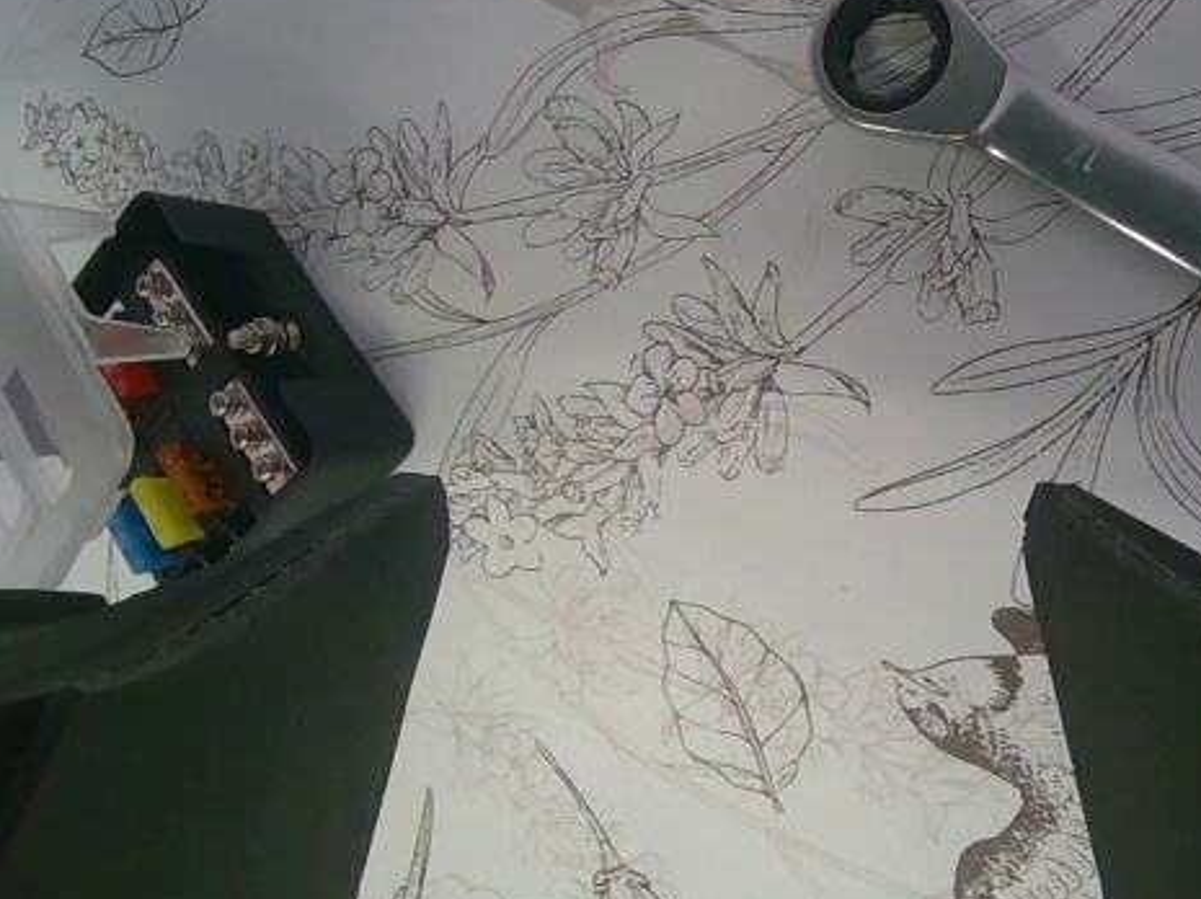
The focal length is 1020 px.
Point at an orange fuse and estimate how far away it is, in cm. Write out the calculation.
Pixel: (187, 466)
Endpoints: (172, 445), (220, 509)
Size in the image = √((220 − 172)² + (509 − 445)²) = 80 px
True size ≈ 2.0 cm
Distance from the camera = focal length × true size ÷ size in the image = 1020 × 2.0 ÷ 80 = 25.5 cm
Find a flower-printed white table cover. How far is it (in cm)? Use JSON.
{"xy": [737, 362], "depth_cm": 22.2}
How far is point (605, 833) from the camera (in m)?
0.238
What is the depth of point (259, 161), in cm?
27.3
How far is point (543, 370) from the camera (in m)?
0.241
